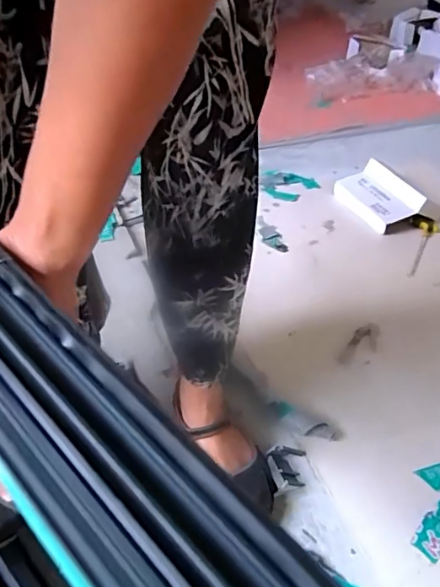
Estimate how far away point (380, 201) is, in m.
1.232
